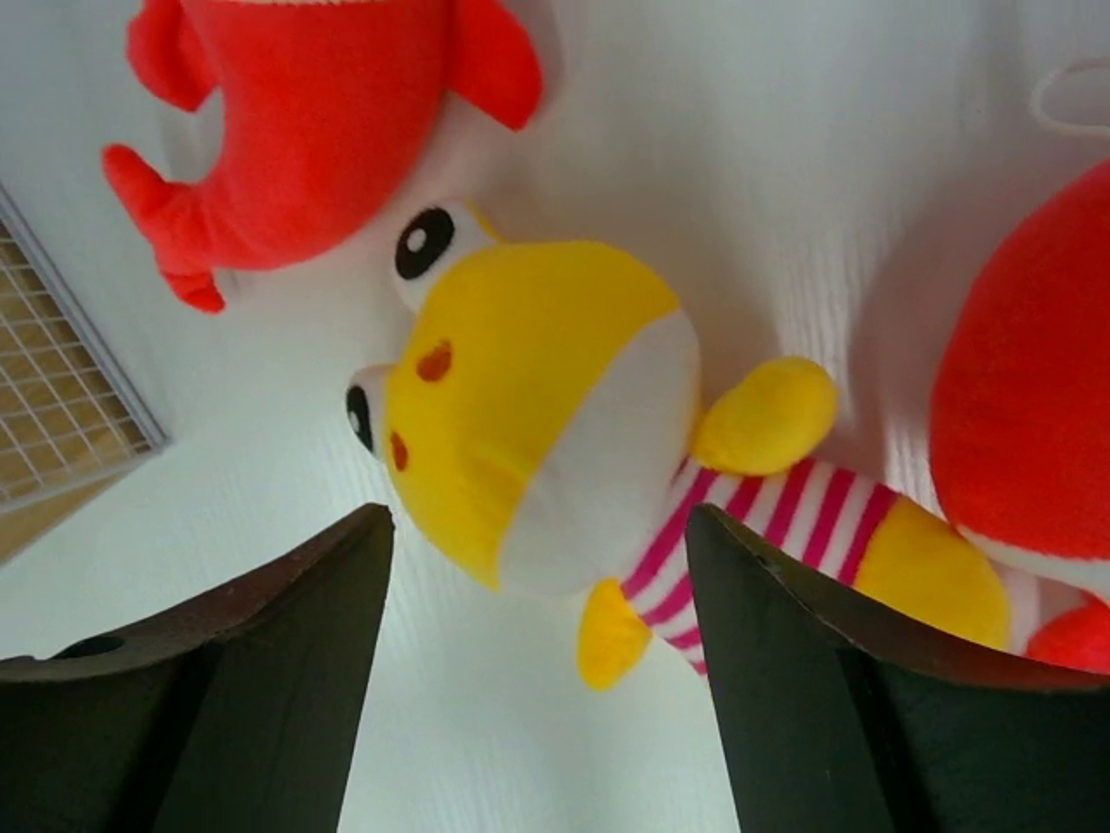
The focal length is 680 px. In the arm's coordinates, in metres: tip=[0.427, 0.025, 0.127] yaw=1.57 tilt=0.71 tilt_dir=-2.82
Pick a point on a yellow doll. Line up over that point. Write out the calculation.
Yellow doll: pixel (522, 436)
Going straight down, the gripper lands at: (564, 482)
Offset right in the image ≈ -0.010 m
Offset up in the image ≈ 0.012 m
Image right, in the arm's axes = (cos(yaw), sin(yaw)) = (cos(1.57), sin(1.57)) = (0.001, 1.000)
Image up, in the arm's axes = (-sin(yaw), cos(yaw)) = (-1.000, 0.001)
Move = offset right * image right + offset up * image up = -0.010 * (0.001, 1.000) + 0.012 * (-1.000, 0.001) = (-0.012, -0.010) m
Target = tip + move = (0.427, 0.025) + (-0.012, -0.010) = (0.415, 0.015) m
Distance to move = sqrt((-0.012)^2 + (-0.010)^2) = 0.016 m
Already lined up (within 0.02 m)? 0.016 < 0.02, so yes
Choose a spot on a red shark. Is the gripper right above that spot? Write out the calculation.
Red shark: pixel (332, 104)
Going straight down, the gripper lands at: (564, 482)
Offset right in the image ≈ -0.076 m
Offset up in the image ≈ 0.099 m
Image right, in the arm's axes = (cos(yaw), sin(yaw)) = (cos(1.57), sin(1.57)) = (0.001, 1.000)
Image up, in the arm's axes = (-sin(yaw), cos(yaw)) = (-1.000, 0.001)
Move = offset right * image right + offset up * image up = -0.076 * (0.001, 1.000) + 0.099 * (-1.000, 0.001) = (-0.099, -0.076) m
Target = tip + move = (0.427, 0.025) + (-0.099, -0.076) = (0.328, -0.051) m
Distance to move = sqrt((-0.099)^2 + (-0.076)^2) = 0.125 m
Lined up (within 0.02 m)? 0.125 >= 0.02, so no
